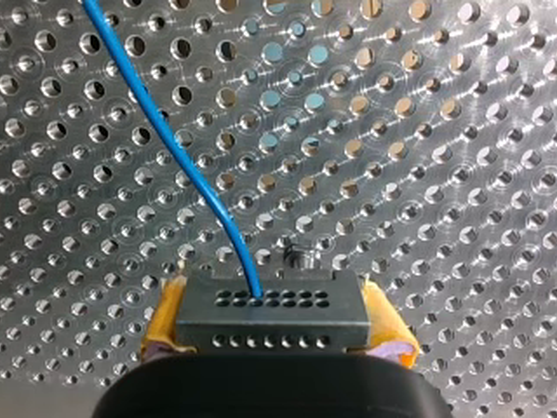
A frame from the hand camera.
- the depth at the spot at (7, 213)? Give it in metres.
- around 0.266 m
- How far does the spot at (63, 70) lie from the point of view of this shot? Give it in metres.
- around 0.237 m
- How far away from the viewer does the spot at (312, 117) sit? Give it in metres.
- around 0.241 m
